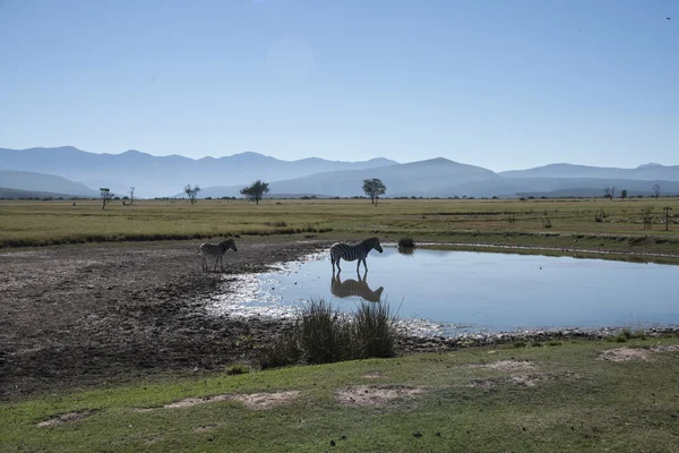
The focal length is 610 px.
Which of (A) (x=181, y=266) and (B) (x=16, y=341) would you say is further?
(A) (x=181, y=266)

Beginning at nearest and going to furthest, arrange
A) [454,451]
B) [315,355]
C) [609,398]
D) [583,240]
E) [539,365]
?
[454,451]
[609,398]
[539,365]
[315,355]
[583,240]

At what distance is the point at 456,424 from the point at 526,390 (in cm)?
207

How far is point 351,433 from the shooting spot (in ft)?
27.3

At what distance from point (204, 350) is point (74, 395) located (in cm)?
437

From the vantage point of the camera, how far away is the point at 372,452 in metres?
7.71

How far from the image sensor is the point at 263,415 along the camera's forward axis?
29.8 ft

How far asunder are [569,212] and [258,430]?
257ft

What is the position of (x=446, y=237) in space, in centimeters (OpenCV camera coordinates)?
(887, 89, 5059)

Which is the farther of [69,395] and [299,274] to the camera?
[299,274]

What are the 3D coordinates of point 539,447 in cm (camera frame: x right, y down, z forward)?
(255, 283, 780)

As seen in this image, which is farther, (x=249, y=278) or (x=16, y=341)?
(x=249, y=278)

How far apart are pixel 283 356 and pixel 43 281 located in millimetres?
16971

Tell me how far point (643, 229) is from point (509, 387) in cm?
4156

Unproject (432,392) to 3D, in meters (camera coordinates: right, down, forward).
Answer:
(1.53, 2.71, 9.99)

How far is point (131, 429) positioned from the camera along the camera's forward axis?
28.0ft

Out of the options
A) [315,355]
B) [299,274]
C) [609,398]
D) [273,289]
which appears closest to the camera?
[609,398]

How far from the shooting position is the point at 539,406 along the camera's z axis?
9.34m

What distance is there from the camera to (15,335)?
1633 centimetres

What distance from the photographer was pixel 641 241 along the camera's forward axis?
3941cm

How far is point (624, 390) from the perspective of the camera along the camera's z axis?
10.0m

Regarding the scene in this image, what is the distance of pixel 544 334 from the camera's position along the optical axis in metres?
16.7

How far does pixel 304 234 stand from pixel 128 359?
40.1m
